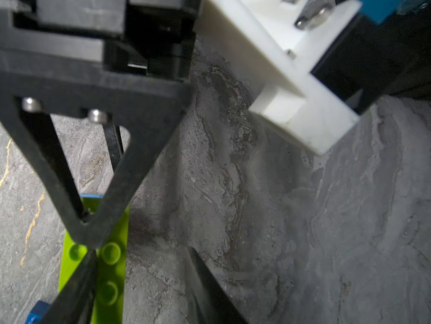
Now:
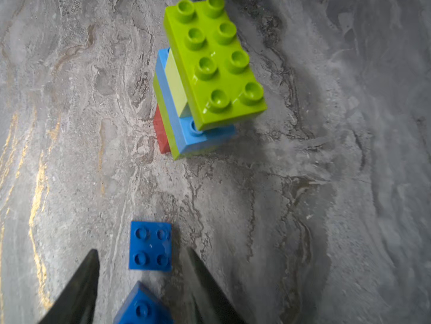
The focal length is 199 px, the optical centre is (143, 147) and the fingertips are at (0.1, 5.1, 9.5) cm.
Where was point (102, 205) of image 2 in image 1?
[16, 277]
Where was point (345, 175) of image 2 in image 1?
[251, 317]
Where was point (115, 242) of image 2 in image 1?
[16, 317]
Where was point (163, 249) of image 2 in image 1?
out of view
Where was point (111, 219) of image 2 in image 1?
[20, 293]
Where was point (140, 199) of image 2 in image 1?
[54, 281]
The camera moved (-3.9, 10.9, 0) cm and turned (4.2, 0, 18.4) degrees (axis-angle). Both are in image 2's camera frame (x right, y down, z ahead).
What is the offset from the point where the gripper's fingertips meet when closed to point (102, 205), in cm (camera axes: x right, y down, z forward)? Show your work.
Match in image 1: (16, 277)
Lens distortion: small
Corrected for the turn = (16, 277) rotated by (-4.2, 0, -18.4) degrees = (61, 335)
Disparity in y = 335 - 205 = 130 px
Pixels from centre = 335 - 147 = 188 px
Depth = (focal length × move down - pixels from centre × move ahead) / disparity = (199 × 10.9 - 188 × 0) / 130 = (2169.1 - 0) / 130 = 2169.1 / 130 = 16.7 cm
Right of the camera ≈ -3.4 cm
Down from the camera ≈ 4.5 cm
Offset = (right, down, depth) - fingertips = (-3.4, 4.5, 16.7) - (0.1, 5.1, 9.5) = (-3.5, -0.6, 7.2) cm
Would closing now pinch that exact spot? no
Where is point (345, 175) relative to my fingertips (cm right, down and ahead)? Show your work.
Match in image 1: (251, 317)
Lens distortion: small, but non-square pixels can throw off triangulation
Depth ≈ 19.9 cm
Right of the camera ≈ 20.2 cm
Down from the camera ≈ 2.6 cm
Offset = (right, down, depth) - fingertips = (20.2, 2.6, 19.9) - (0.1, 5.1, 9.5) = (20.1, -2.5, 10.4) cm
Would closing now pinch that exact spot? no
